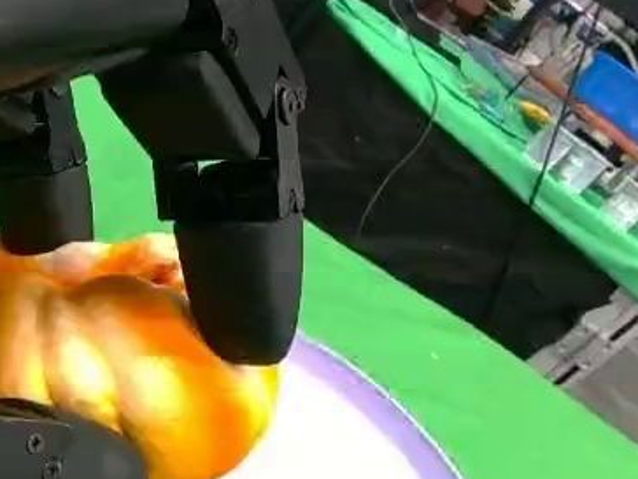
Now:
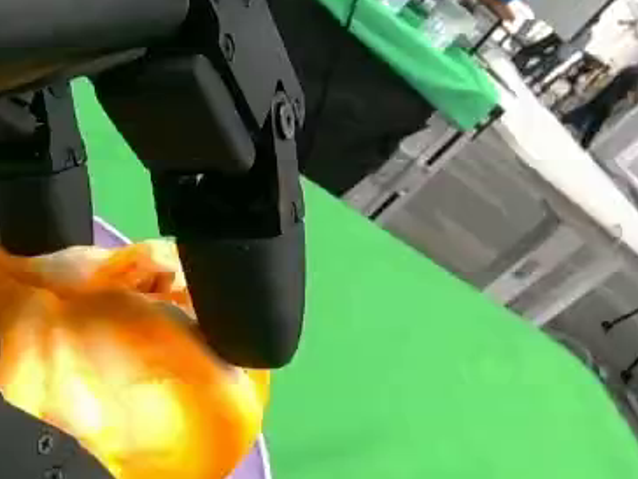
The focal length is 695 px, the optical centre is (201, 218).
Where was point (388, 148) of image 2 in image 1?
[569, 320]
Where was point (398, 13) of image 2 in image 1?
[580, 193]
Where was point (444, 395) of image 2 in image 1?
out of view
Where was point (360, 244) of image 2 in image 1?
[559, 415]
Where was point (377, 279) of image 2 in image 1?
[578, 450]
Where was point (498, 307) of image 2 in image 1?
out of view
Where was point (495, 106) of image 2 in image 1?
out of view
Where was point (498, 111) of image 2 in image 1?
out of view
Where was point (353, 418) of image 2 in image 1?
out of view
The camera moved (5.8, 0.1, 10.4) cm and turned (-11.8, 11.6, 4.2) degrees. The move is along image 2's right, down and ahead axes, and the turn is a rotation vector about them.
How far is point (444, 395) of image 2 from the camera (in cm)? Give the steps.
Match in image 1: out of view, so can't triangulate
Estimated depth ≈ 42.1 cm
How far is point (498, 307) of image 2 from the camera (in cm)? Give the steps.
Match in image 1: out of view, so can't triangulate
Estimated depth ≈ 60.8 cm
